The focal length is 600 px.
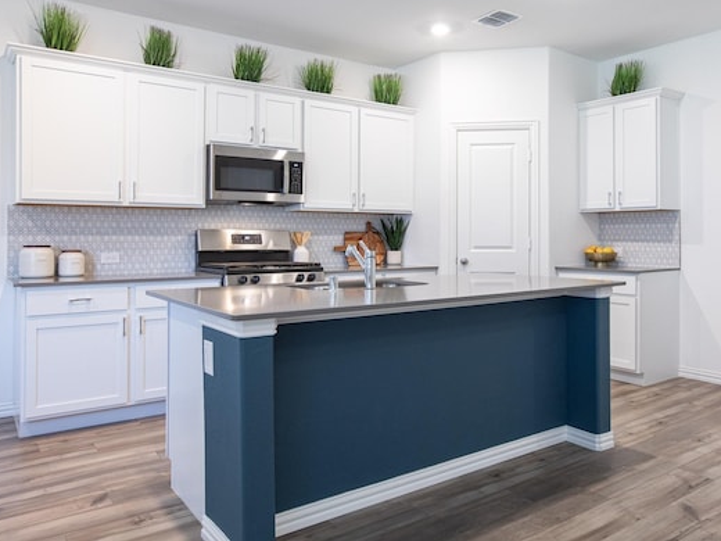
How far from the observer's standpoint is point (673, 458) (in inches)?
117

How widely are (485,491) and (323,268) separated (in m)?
2.66

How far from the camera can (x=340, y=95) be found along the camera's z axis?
5.21 m

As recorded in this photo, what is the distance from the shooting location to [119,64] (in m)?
3.87

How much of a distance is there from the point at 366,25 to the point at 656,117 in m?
2.33

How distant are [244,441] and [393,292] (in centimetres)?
97

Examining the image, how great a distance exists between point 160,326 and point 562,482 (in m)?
2.53

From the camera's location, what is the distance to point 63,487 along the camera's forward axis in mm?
2798

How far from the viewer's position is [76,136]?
3.76 m

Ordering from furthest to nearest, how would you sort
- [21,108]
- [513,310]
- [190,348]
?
1. [21,108]
2. [513,310]
3. [190,348]

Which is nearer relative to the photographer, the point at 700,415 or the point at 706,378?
the point at 700,415

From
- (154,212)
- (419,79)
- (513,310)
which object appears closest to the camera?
(513,310)

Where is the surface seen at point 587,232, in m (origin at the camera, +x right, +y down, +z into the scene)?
(2.00, -0.34, 5.21)

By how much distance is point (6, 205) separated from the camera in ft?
12.7

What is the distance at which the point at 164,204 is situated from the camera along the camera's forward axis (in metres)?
4.09

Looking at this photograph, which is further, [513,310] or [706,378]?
[706,378]

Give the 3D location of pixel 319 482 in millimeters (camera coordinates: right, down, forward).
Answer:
(-159, 836, 2410)

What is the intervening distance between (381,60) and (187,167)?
2.08 meters

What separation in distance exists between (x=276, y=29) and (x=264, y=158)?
99cm

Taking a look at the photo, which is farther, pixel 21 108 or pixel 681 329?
pixel 681 329

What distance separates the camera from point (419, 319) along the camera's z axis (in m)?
2.66

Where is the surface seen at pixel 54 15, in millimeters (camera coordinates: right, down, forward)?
(-1857, -1550, 3748)

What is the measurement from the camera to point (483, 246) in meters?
5.07
